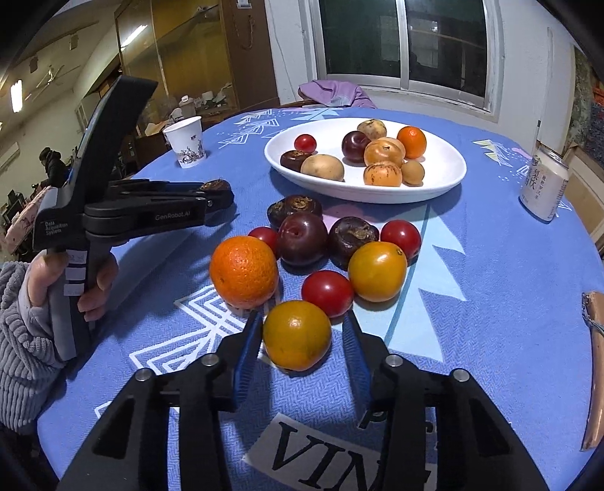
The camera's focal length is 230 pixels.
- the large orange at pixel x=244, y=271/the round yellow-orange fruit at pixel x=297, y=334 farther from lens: The large orange
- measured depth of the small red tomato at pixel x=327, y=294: 5.1 in
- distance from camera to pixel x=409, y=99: 39.3 in
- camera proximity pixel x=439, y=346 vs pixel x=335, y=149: Pixel x=439, y=346
